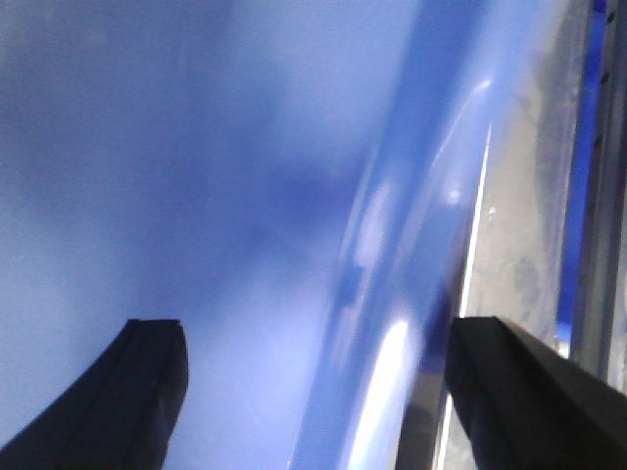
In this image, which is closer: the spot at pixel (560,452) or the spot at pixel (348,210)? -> the spot at pixel (560,452)
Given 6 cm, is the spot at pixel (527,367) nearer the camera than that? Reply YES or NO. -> NO
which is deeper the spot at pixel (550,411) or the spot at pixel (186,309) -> the spot at pixel (186,309)
